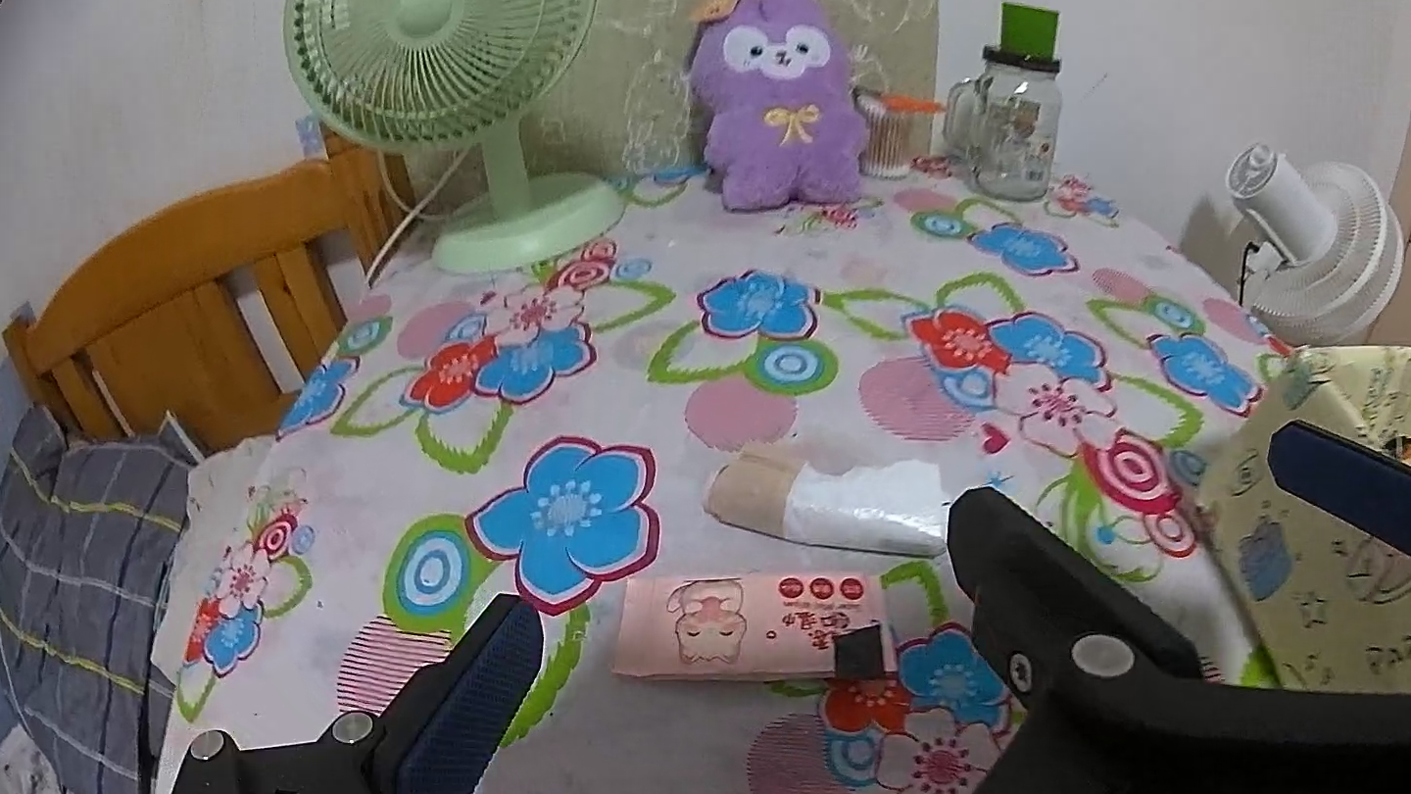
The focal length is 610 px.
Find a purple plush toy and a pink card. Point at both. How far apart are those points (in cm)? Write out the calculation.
Purple plush toy: pixel (790, 134), depth ≈ 43.7 cm
Pink card: pixel (730, 625), depth ≈ 19.4 cm
Offset across the image ≈ 29.8 cm
Depth offset = 43.7 - 19.4 = 24.3 cm
Straight-line distance = sqrt(offset across the image^2 + depth offset^2) = sqrt(29.8^2 + 24.3^2) = 38.5 cm
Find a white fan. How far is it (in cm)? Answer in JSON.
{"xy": [1296, 284], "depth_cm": 56.1}
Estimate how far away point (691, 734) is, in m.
0.174
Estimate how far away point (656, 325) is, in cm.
34.5
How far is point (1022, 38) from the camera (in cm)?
40.9
